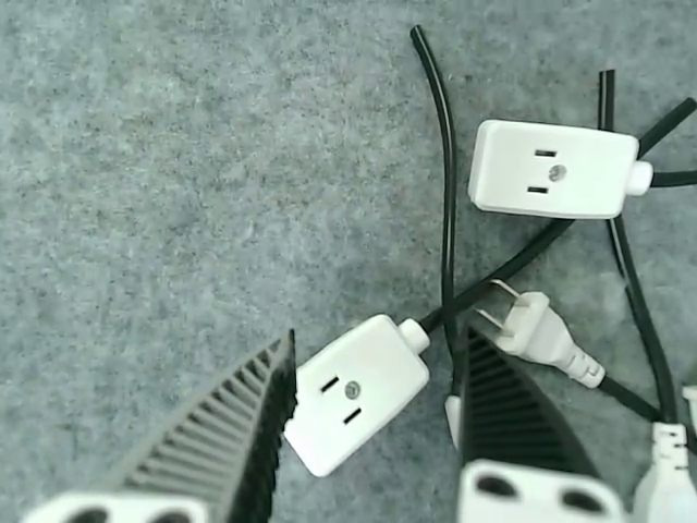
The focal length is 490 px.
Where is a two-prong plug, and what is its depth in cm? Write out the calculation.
Location: (534, 335)
Opposite edges: (533, 361), (554, 311)
Size in the image = √((554 - 533)² + (361 - 311)²) = 54 px
Actual size ≈ 1.9 cm
Depth = focal length · actual size / size in the image = 490 · 1.9 / 54 = 17.2 cm
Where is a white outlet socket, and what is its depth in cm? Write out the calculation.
Location: (368, 373)
Opposite edges: (289, 441), (420, 330)
Size in the image = √((420 - 289)² + (441 - 330)²) = 172 px
Actual size ≈ 5.5 cm
Depth = focal length · actual size / size in the image = 490 · 5.5 / 172 = 15.7 cm
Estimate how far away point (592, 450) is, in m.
0.17
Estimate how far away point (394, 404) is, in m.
0.15
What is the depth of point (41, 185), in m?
0.18
